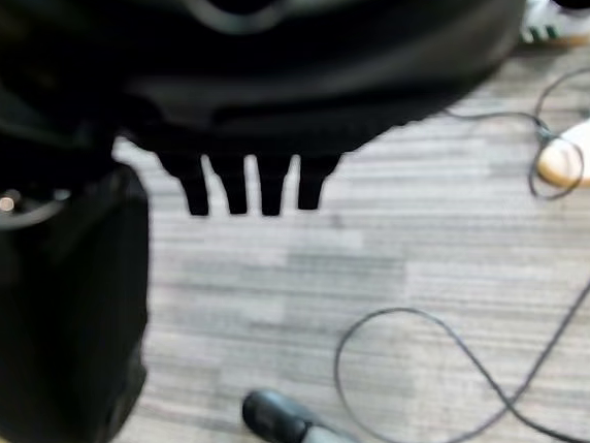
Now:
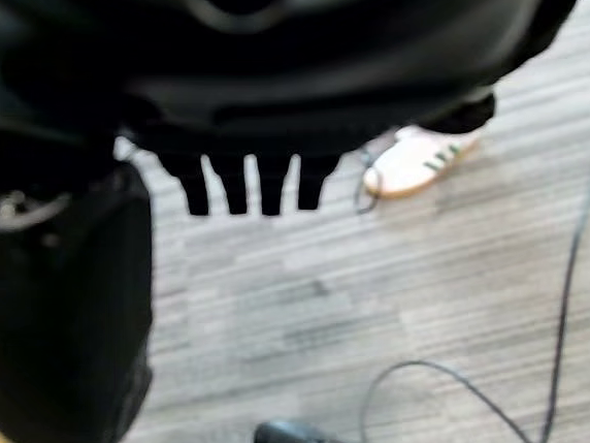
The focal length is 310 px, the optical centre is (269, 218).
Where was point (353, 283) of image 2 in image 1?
[370, 223]
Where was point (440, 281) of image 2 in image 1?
[460, 243]
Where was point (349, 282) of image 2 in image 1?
[367, 221]
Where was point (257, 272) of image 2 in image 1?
hidden
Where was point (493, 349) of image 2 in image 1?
[488, 317]
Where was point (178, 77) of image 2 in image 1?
on the gripper
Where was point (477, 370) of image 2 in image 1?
[463, 331]
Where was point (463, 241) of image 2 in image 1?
[500, 211]
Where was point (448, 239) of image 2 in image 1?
[484, 205]
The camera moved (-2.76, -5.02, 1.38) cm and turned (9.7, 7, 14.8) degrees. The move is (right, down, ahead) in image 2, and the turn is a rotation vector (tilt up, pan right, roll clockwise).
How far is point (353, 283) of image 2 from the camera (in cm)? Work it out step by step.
In image 1: (370, 223)
Lens distortion: small
With the camera's turn undone = (370, 223) rotated by (-9.7, -7, -14.8) degrees = (335, 254)
Parallax in y = 254 − 283 = -29 px
Pixels from centre = 254 − 218 = 36 px
Depth = (focal length × move down − pixels from centre × move ahead) / parallax = (310 × (-5.02) − 36 × 1.38) / (-29) = (-1556.2 − 49.68) / (-29) = -1605.88 / (-29) = 55.4 cm
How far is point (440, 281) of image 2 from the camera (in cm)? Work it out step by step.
In image 1: (460, 243)
Lens distortion: small
With the camera's turn undone = (460, 243) rotated by (-9.7, -7, -14.8) degrees = (420, 250)
Parallax in y = 250 − 281 = -31 px
Pixels from centre = 250 − 218 = 32 px
Depth = (focal length × move down − pixels from centre × move ahead) / parallax = (310 × (-5.02) − 32 × 1.38) / (-31) = (-1556.2 − 44.16) / (-31) = -1600.36 / (-31) = 51.6 cm
